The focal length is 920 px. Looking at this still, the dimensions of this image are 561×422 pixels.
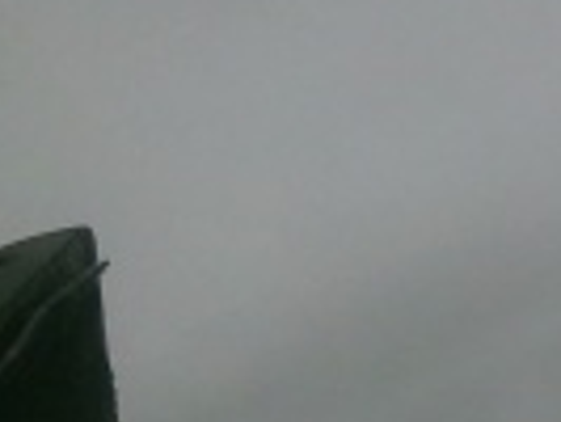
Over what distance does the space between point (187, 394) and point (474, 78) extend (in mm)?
104

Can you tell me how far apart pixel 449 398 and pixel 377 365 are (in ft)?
0.068

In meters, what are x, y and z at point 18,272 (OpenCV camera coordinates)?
(-0.024, 0.006, 0.086)

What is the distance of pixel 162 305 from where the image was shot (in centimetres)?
21.5

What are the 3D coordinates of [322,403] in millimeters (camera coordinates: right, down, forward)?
(11, 46, 221)

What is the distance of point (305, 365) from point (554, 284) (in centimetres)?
6.7

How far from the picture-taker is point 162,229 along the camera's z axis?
0.707ft

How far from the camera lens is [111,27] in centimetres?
21.4

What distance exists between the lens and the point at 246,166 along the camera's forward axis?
8.59 inches

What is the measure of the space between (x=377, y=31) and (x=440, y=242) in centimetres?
5.4

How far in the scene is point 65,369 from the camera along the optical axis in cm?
8.7

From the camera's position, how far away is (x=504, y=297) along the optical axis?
22.7 cm

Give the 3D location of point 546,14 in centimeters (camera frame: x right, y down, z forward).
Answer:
(6.9, -5.0, 22.9)

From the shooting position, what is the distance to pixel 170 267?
216 mm

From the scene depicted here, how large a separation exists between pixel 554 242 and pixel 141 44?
0.370 ft

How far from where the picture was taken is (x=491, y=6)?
22.7 centimetres

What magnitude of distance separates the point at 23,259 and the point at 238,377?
0.134 metres

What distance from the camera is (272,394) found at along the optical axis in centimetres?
21.9
